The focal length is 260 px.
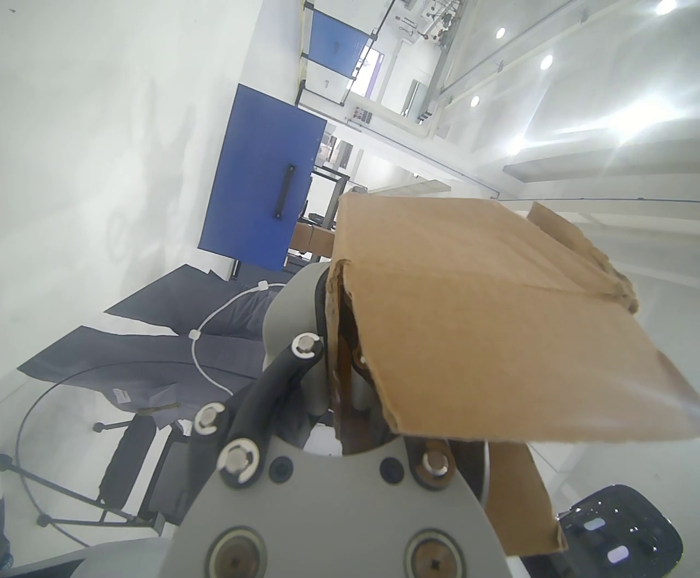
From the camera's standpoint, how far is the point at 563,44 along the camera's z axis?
366.4 cm

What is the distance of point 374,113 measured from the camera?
625.0 centimetres

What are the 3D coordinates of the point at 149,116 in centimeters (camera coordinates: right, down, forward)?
(-19.6, -17.7, 25.6)

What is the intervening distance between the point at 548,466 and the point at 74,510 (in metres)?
5.329

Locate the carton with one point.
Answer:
[480,339]

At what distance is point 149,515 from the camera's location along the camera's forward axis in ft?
3.774

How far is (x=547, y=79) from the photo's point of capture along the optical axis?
13.565 ft

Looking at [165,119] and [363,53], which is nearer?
[165,119]

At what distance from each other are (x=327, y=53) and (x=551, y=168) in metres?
4.905

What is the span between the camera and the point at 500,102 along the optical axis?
5.138 metres

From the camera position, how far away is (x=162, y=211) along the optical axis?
35.6cm

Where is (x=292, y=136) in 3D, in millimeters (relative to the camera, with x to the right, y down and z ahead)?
(-117, -378, 641)

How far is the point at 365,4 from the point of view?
3.383 metres

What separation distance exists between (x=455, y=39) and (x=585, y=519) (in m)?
8.024

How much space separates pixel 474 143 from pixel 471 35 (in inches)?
86.74

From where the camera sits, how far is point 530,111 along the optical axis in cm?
467.2

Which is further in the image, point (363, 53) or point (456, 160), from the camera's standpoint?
point (456, 160)
